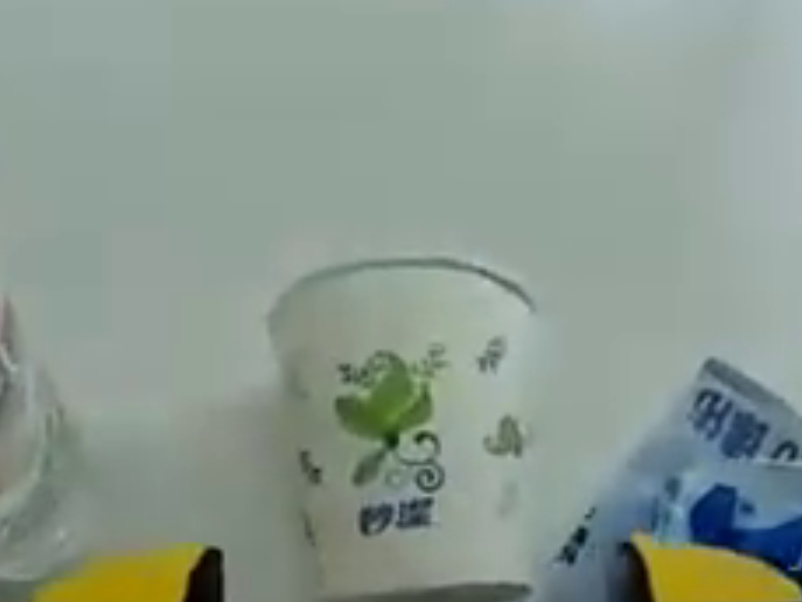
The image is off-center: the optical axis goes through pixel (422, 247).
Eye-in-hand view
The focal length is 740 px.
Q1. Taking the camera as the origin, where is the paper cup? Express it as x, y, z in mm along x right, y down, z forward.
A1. (-4, 29, 169)

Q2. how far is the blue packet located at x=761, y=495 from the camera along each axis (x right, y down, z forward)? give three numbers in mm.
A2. (96, 75, 183)

